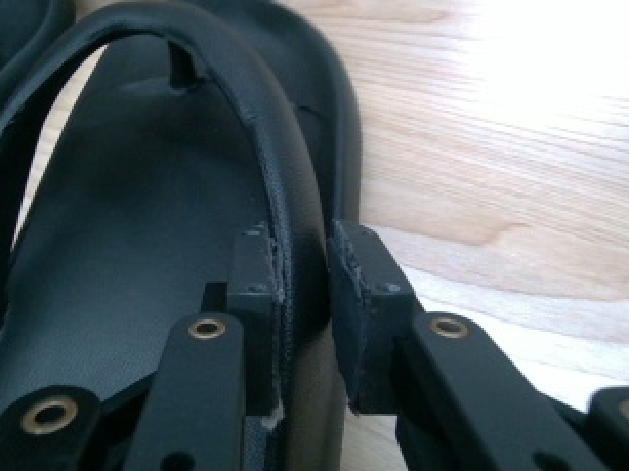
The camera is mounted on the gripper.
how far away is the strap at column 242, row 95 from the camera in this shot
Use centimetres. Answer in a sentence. Relative to the camera, the strap at column 242, row 95 sits at a depth of 11 cm.
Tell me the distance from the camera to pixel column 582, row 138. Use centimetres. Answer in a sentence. Relative to the camera, pixel column 582, row 138 sits at a depth of 18 cm.
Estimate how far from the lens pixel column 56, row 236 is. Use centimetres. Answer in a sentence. In this image, the depth of pixel column 56, row 236 is roughly 17 cm.
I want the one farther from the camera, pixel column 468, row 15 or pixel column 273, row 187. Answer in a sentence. Of pixel column 468, row 15 and pixel column 273, row 187, the one farther from the camera is pixel column 468, row 15.
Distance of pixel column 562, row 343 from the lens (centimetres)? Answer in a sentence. The image puts pixel column 562, row 343 at a depth of 14 cm.
